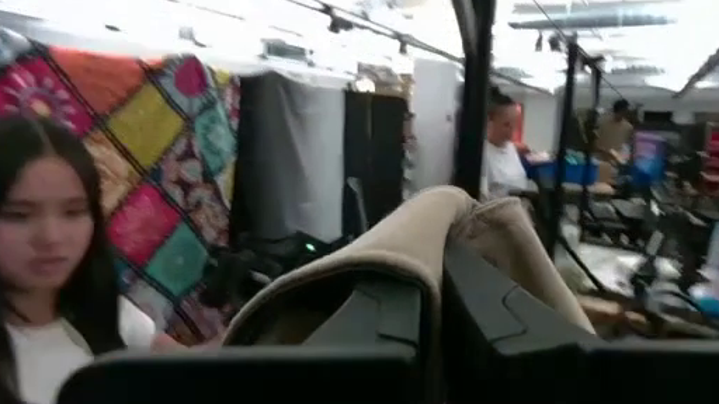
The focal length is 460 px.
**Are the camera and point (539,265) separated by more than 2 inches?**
Yes.

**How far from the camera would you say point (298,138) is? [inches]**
Around 135 inches.

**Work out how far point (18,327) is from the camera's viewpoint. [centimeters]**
It's 72 centimeters away.

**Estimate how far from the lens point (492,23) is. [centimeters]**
It's about 68 centimeters away.

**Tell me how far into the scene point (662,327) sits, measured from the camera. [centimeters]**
About 179 centimeters from the camera.

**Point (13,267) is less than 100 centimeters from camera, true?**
Yes.

